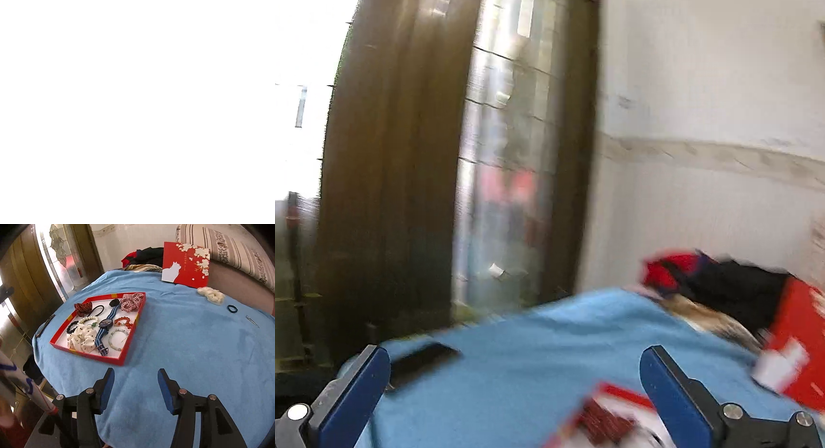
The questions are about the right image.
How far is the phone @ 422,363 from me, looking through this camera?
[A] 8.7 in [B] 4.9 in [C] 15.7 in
C
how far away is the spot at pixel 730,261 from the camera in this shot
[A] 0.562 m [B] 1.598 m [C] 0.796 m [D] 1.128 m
C
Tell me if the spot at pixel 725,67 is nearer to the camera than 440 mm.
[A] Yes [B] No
B
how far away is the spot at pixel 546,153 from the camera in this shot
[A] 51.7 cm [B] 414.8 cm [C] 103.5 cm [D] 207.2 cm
C
